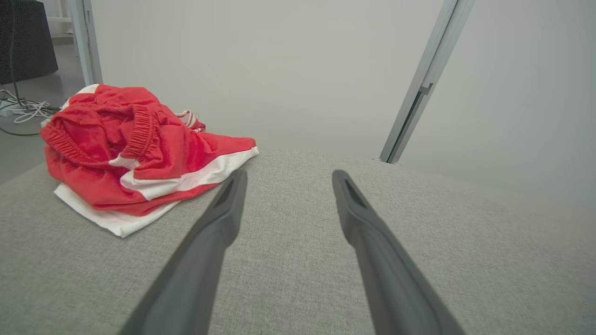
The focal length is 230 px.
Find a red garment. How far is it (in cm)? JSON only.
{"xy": [133, 161], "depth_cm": 22.6}
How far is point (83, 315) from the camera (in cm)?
15.0
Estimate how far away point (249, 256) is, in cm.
20.9
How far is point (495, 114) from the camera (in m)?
0.646
